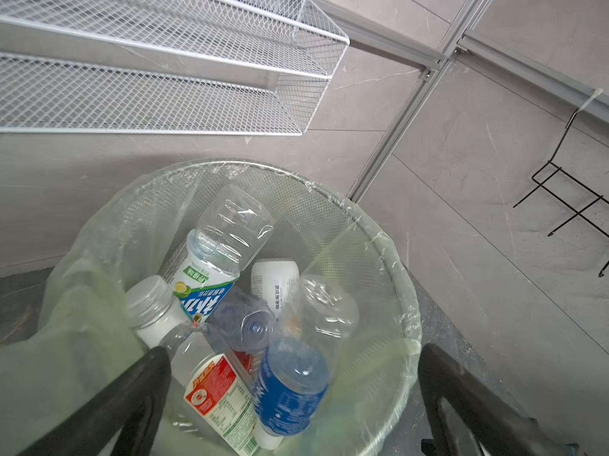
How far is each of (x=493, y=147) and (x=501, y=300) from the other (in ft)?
1.110

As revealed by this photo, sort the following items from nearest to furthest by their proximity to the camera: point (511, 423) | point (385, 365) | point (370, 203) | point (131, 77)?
point (511, 423) → point (385, 365) → point (131, 77) → point (370, 203)

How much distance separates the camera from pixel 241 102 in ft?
1.105

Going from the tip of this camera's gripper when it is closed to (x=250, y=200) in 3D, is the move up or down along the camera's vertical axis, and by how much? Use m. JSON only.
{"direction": "up", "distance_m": 0.077}

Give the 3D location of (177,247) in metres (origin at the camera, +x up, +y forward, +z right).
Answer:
(-0.018, 0.261, -0.131)

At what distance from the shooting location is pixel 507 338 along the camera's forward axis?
64.2 cm

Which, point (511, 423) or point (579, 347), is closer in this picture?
point (511, 423)

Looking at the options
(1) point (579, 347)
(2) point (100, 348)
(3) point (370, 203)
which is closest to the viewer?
(2) point (100, 348)

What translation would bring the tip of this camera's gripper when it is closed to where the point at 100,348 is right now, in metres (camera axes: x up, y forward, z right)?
(-0.016, 0.044, -0.109)

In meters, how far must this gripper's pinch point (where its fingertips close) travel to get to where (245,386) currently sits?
0.189

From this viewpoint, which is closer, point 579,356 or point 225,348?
point 225,348

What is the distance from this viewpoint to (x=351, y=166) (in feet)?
2.514

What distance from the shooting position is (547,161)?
514 millimetres

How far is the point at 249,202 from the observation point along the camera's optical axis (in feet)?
0.968

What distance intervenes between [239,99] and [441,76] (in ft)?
1.761

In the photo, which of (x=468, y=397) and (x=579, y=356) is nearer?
(x=468, y=397)

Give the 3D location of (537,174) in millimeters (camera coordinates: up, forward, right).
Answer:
(103, 533, 473)

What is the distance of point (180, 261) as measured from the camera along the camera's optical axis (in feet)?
0.803

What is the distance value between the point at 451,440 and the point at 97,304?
18.7 cm

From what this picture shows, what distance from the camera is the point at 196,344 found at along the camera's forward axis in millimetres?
226

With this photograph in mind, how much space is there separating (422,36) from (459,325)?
2.205ft

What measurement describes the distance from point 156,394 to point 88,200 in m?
0.424

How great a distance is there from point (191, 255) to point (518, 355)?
769 millimetres

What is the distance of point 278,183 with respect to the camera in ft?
0.987

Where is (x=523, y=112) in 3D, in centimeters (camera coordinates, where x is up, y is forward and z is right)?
(22.1, 52.7, 44.5)

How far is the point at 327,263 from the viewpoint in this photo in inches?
12.94

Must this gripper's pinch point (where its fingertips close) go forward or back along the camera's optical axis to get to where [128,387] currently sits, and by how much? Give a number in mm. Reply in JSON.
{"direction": "back", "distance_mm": 22}
